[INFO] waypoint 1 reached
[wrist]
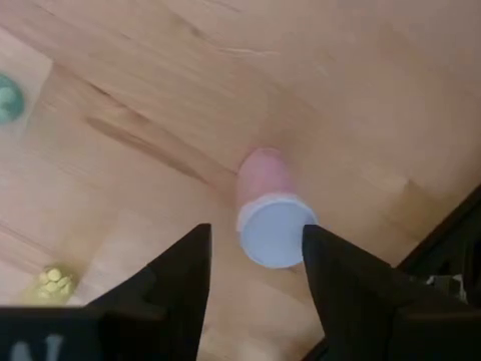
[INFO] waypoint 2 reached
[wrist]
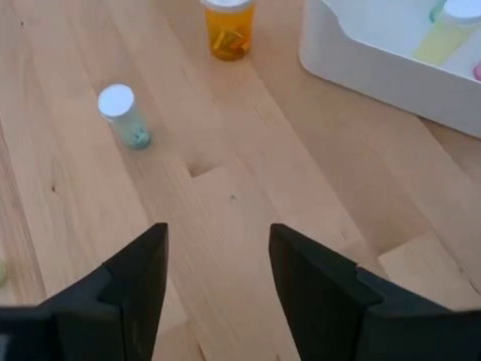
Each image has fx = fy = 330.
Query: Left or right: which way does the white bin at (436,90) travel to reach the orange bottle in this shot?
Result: Left.
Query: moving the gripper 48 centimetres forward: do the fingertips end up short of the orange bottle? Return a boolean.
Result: False
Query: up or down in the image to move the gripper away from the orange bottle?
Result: Down.
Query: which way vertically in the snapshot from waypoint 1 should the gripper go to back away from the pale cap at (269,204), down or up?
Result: Down.
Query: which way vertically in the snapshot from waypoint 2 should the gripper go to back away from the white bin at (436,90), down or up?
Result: Down.
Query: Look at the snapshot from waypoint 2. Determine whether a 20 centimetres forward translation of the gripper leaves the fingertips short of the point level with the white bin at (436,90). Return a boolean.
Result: False
